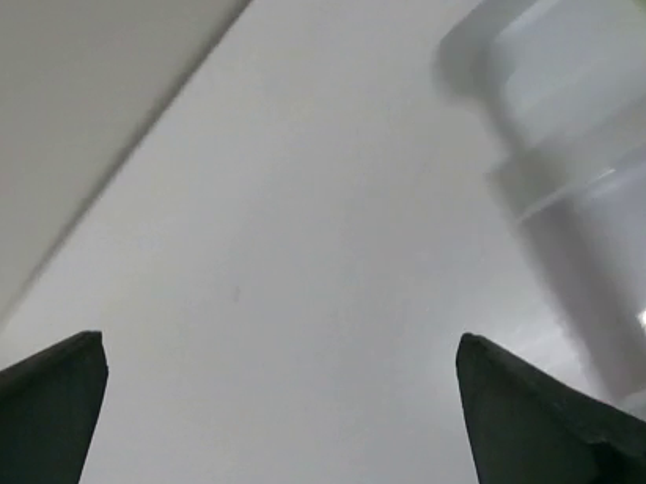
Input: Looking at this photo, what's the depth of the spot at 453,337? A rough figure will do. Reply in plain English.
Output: Its depth is about 311mm.
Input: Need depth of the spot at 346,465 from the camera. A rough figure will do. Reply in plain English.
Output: I'd estimate 378mm.
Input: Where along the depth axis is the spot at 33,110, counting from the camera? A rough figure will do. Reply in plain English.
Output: 365mm from the camera.
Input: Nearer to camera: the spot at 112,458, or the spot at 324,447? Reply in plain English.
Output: Closer: the spot at 324,447
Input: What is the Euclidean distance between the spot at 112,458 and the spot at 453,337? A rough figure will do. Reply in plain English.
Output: My estimate is 449mm.
